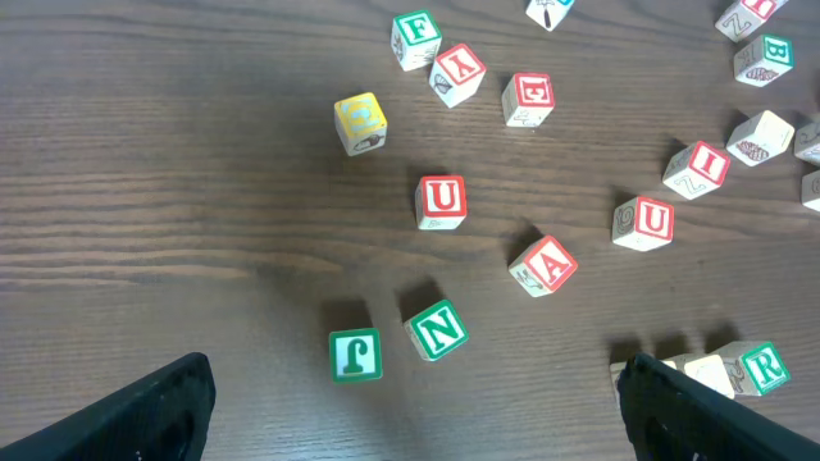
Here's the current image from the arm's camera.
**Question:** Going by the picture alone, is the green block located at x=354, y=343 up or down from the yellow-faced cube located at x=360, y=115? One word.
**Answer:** down

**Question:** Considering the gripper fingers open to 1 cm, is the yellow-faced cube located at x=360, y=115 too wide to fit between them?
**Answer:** yes

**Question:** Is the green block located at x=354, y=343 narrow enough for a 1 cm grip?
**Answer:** no

